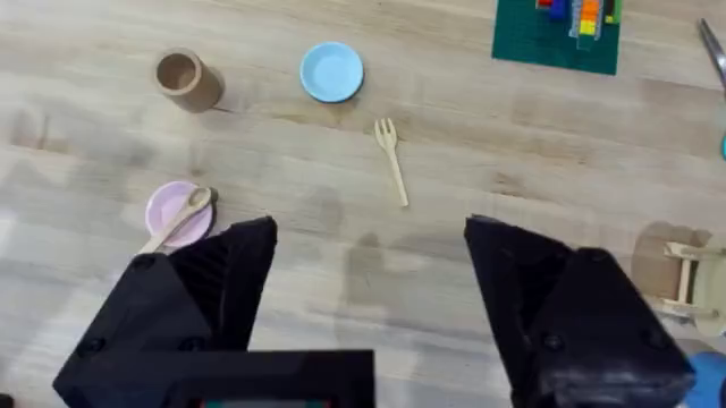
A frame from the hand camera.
### What's the grasp width for the brown cup at (187, 83)? A rough figure will do. Reply in plain English.
Around 5 cm across.

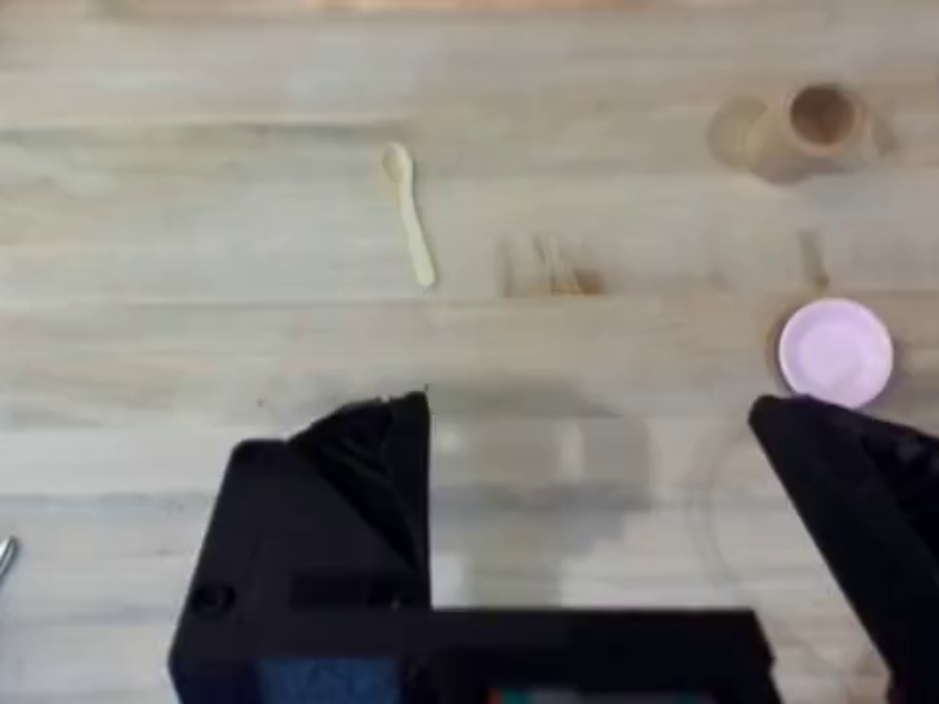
### What's the grasp width for the brown cylindrical container at (808, 133)? A rough figure will do. Reply in plain English.
Around 6 cm across.

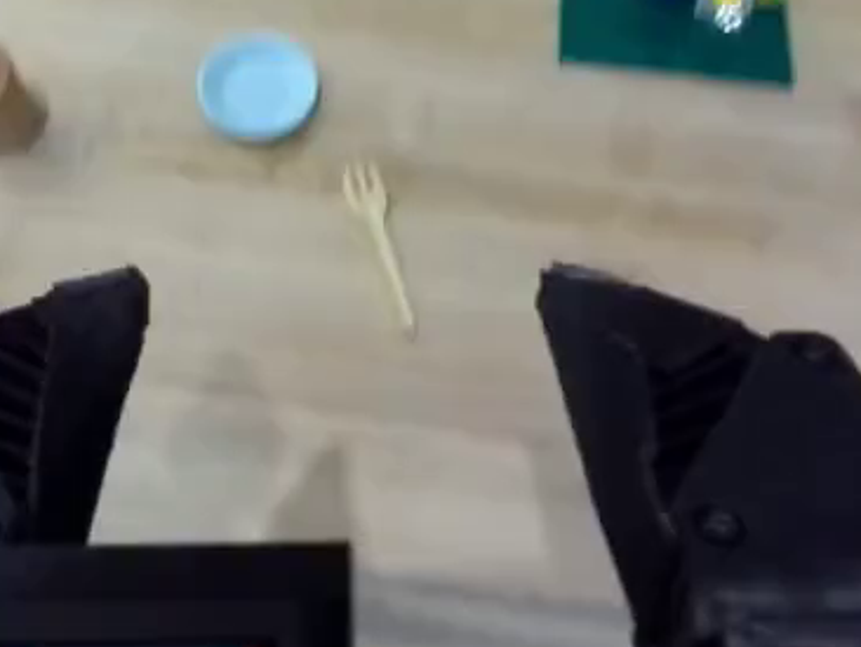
### What's the grasp width for the light-blue plate at (257, 78)? A rough figure will do. Reply in plain English.
Around 8 cm across.

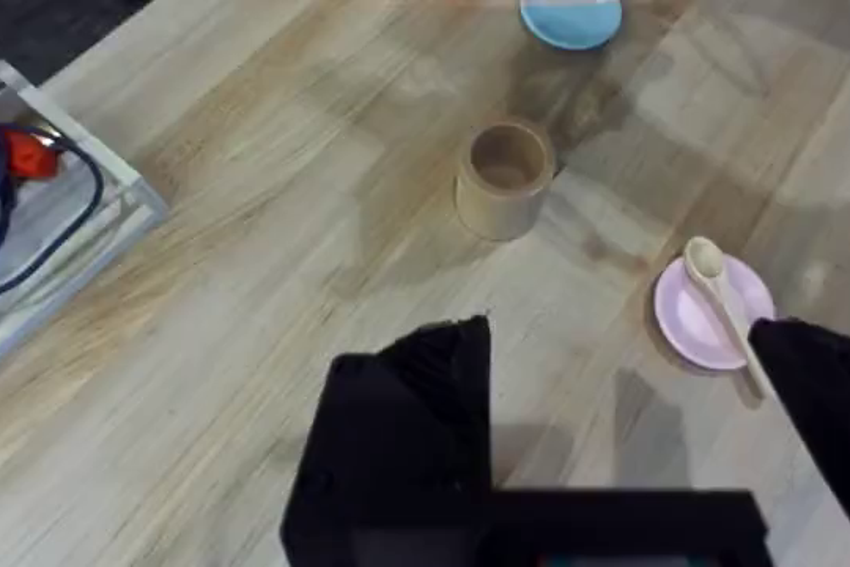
### What's the grasp width for the brown container at (507, 156)? A rough figure will do. Reply in plain English.
Around 5 cm across.

